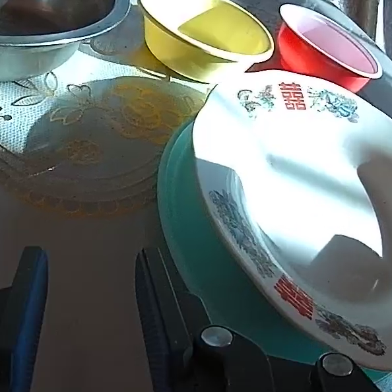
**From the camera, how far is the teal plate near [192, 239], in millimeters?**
approximately 198 millimetres

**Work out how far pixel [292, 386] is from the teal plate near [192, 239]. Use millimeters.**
approximately 125 millimetres

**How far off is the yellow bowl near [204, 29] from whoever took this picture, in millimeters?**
approximately 357 millimetres

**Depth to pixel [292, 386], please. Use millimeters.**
approximately 76 millimetres

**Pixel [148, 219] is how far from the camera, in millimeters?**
approximately 211 millimetres

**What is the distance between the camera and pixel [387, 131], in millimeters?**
approximately 277 millimetres

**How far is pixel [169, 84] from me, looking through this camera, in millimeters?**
approximately 297 millimetres

